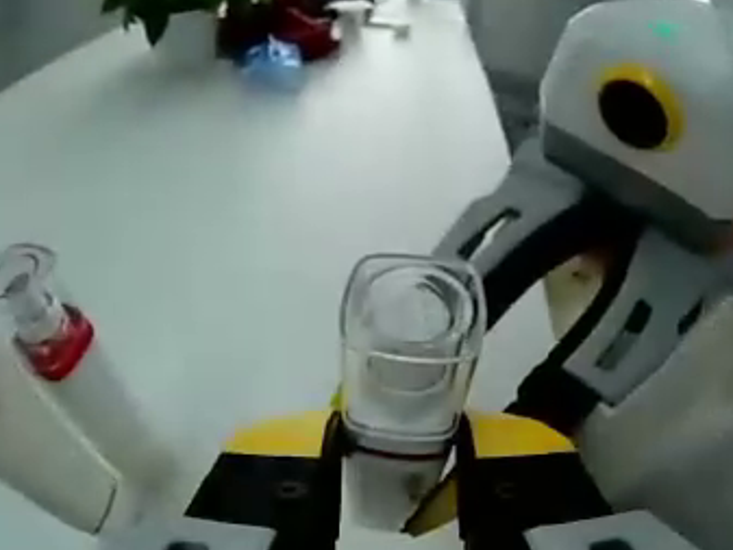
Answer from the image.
- Quick one: depth of the table at 188,181?
A) 0.505 meters B) 0.232 meters C) 0.342 meters D) 0.744 meters
- A) 0.505 meters
- camera to the spot at pixel 16,72 distance pls
A) 3.318 meters B) 2.096 meters C) 5.253 meters D) 1.324 meters
- B) 2.096 meters
- What distance separates the spray bottle at 46,322 from the camera?
A) 0.792 meters B) 0.361 meters C) 0.165 meters
- C) 0.165 meters
- i need the depth for the spot at pixel 283,35
A) 1.182 meters B) 1.762 meters C) 0.793 meters
- C) 0.793 meters
